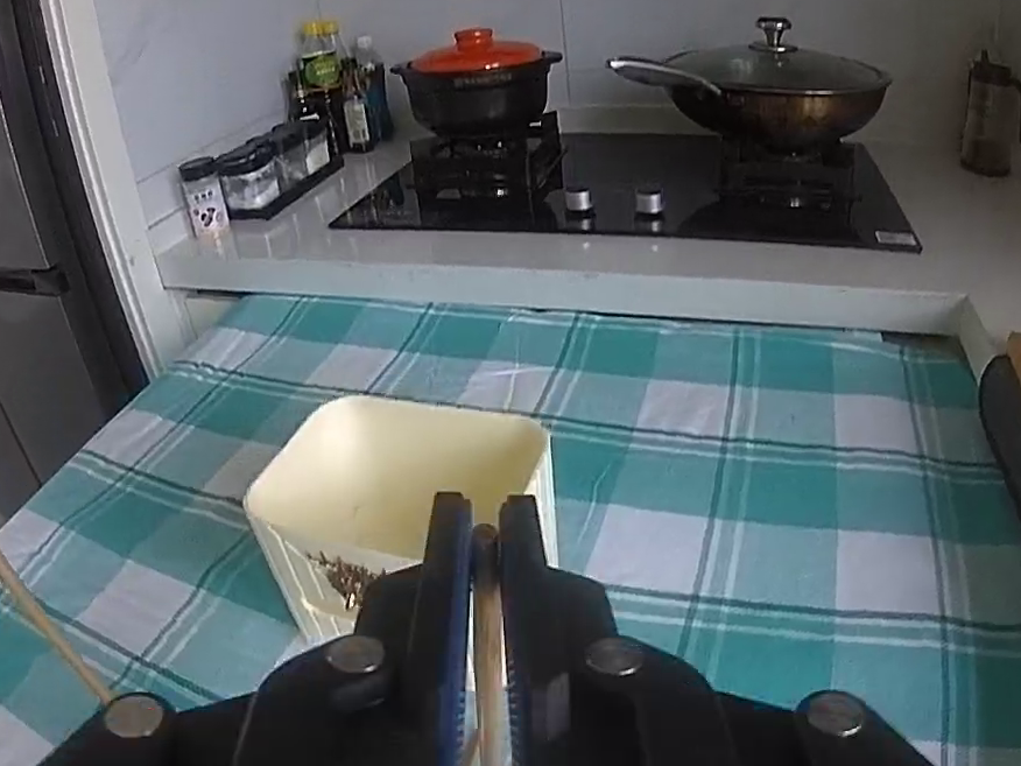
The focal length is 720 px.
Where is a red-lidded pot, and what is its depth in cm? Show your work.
Location: (483, 86)
Edge pixels: (403, 82), (548, 82)
Size in the image = 548 − 403 = 145 px
True size ≈ 20.6 cm
Depth = focal length × true size ÷ size in the image = 720 × 20.6 ÷ 145 = 102.3 cm
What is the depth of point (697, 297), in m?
0.724
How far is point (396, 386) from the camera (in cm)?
70.8
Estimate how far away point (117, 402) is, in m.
1.068
